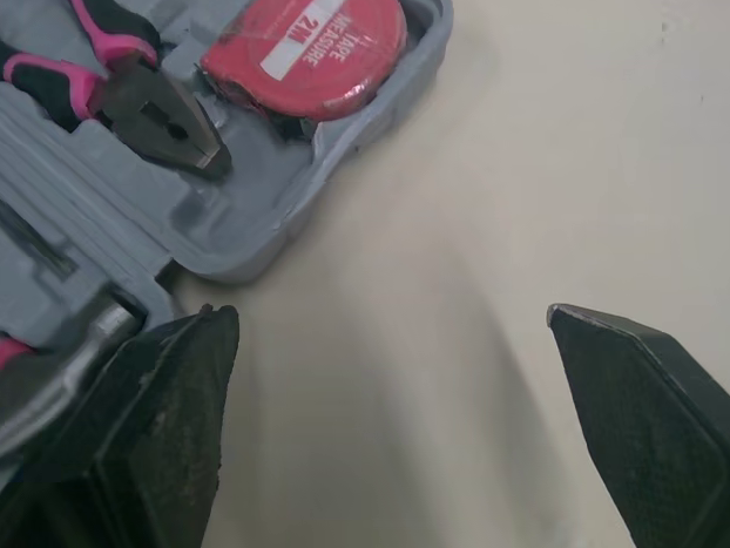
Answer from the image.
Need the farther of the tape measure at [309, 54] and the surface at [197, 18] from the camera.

The surface at [197, 18] sits farther back.

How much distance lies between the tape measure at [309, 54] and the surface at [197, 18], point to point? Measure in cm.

Best guess: 5.7 cm.

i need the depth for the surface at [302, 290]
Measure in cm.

The depth is 14.1 cm.

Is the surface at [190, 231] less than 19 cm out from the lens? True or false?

true

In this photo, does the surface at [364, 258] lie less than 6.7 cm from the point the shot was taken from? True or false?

false

